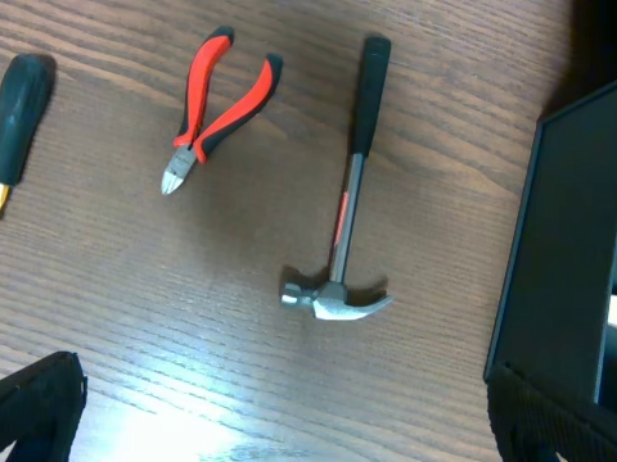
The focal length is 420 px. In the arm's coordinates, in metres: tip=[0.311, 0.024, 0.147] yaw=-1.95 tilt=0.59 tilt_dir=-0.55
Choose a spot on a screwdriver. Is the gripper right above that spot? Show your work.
Screwdriver: at (26, 85)
Where the gripper would land: (254, 319)
Error right in the image ≈ -0.133 m
Error up in the image ≈ 0.131 m
Image right, in the arm's axes = (cos(yaw), sin(yaw)) = (cos(-1.95), sin(-1.95)) = (-0.370, -0.929)
Image up, in the arm's axes = (-sin(yaw), cos(yaw)) = (0.929, -0.370)
Move = error right · image right + error up · image up = -0.133 · (-0.370, -0.929) + 0.131 · (0.929, -0.370) = (0.171, 0.075) m
New position = tip + move = (0.311, 0.024) + (0.171, 0.075) = (0.482, 0.099) m
Distance to move = √(0.171² + 0.075²) = 0.187 m
Lined up (within 0.02 m)? 0.187 ≥ 0.02, so no
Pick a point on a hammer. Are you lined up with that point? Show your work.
Hammer: at (324, 299)
Where the gripper would land: (254, 319)
Error right in the image ≈ 0.040 m
Error up in the image ≈ 0.013 m
Image right, in the arm's axes = (cos(yaw), sin(yaw)) = (cos(-1.95), sin(-1.95)) = (-0.370, -0.929)
Image up, in the arm's axes = (-sin(yaw), cos(yaw)) = (0.929, -0.370)
Move = error right · image right + error up · image up = 0.040 · (-0.370, -0.929) + 0.013 · (0.929, -0.370) = (-0.003, -0.042) m
New position = tip + move = (0.311, 0.024) + (-0.003, -0.042) = (0.308, -0.018) m
Distance to move = √((-0.003)² + (-0.042)²) = 0.042 m
Lined up (within 0.02 m)? 0.042 ≥ 0.02, so no
